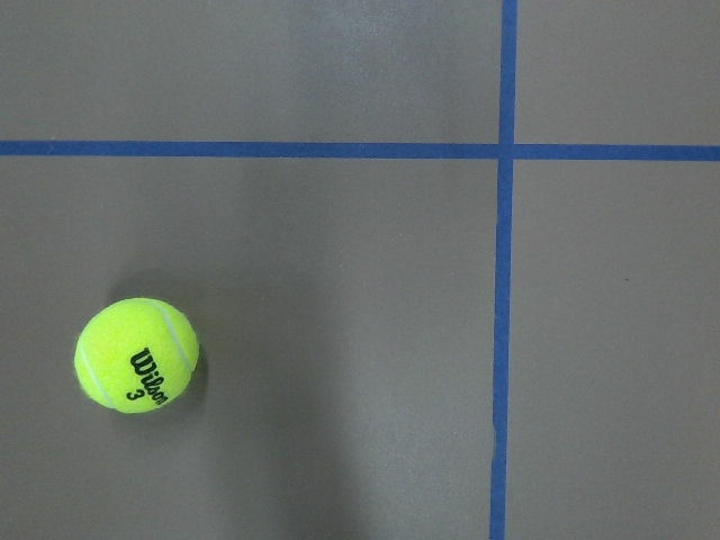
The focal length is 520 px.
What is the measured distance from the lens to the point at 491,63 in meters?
0.342

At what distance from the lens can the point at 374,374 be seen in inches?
13.81

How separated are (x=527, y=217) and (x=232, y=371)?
0.734 feet

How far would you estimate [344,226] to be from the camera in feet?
1.142

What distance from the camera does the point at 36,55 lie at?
34.9 centimetres

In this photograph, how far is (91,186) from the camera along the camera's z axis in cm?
35.1

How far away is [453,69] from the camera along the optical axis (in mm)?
343

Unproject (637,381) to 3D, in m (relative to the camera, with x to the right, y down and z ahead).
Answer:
(0.185, 0.076, 0.346)

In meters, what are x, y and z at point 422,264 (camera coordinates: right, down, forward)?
(0.042, -0.002, 0.348)

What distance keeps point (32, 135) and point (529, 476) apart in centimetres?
40.8

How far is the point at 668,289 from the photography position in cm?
34.4

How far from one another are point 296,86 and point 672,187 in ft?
0.845

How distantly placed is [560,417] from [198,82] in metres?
0.331

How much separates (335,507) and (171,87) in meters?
0.306

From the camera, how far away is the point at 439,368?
349 mm

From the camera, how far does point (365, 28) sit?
1.126ft

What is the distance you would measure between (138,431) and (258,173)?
194mm

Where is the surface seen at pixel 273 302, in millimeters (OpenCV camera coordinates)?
(-58, 23, 351)
